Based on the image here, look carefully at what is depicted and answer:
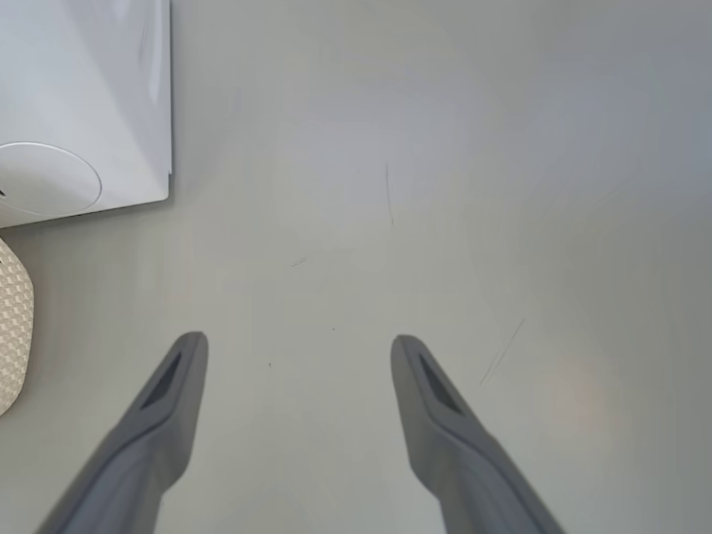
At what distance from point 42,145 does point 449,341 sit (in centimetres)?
38.3

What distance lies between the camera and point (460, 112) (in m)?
0.541

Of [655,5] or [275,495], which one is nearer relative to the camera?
[275,495]

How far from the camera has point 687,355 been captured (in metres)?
0.411

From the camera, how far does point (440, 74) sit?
57.1 centimetres

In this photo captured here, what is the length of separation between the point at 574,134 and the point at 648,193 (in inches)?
3.63

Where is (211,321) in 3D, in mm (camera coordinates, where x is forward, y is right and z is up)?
(413, -131, -50)

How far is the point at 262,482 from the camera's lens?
0.351 meters

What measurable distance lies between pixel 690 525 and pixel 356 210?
351mm

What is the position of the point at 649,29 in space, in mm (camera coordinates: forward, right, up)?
(606, 347, 283)

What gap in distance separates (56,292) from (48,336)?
47mm

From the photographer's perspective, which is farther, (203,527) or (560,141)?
(560,141)

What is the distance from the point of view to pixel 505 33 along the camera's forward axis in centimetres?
60.5

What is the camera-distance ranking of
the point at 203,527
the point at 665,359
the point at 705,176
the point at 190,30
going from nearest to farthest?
the point at 203,527
the point at 665,359
the point at 705,176
the point at 190,30

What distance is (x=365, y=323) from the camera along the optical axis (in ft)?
1.366

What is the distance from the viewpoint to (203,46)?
1.969ft

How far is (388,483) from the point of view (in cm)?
35.5
